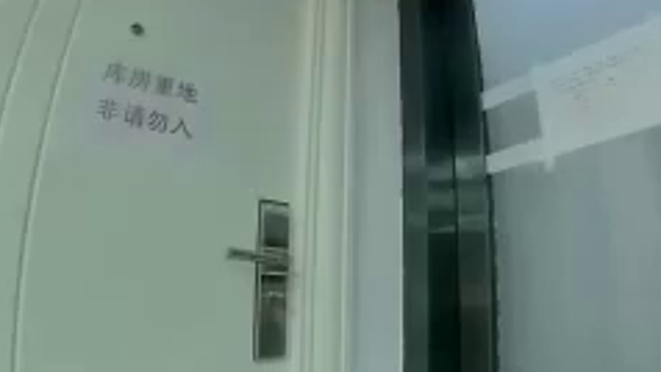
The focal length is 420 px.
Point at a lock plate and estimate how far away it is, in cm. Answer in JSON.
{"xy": [270, 281], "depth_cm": 86.8}
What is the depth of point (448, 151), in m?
1.178
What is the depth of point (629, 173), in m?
0.814
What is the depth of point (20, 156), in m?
0.590
